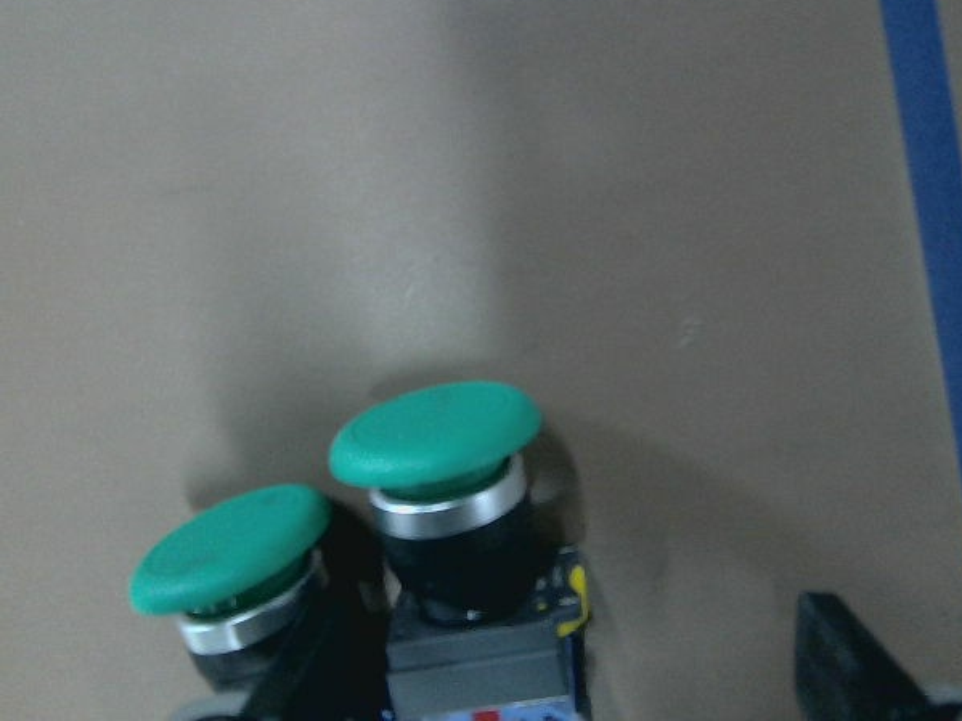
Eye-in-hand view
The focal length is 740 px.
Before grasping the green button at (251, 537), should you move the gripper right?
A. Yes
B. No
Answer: B
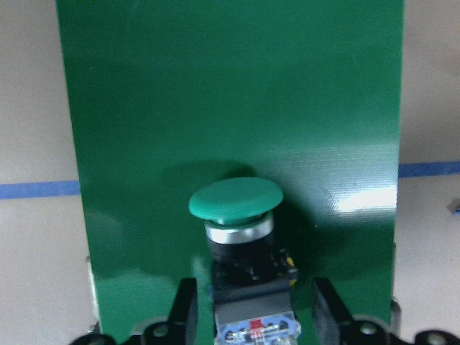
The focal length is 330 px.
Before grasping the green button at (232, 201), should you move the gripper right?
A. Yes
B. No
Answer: B
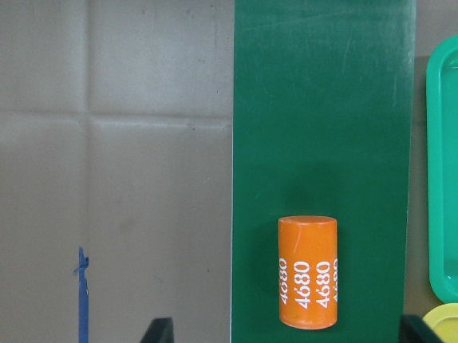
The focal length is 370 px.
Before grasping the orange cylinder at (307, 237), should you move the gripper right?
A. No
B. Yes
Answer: B
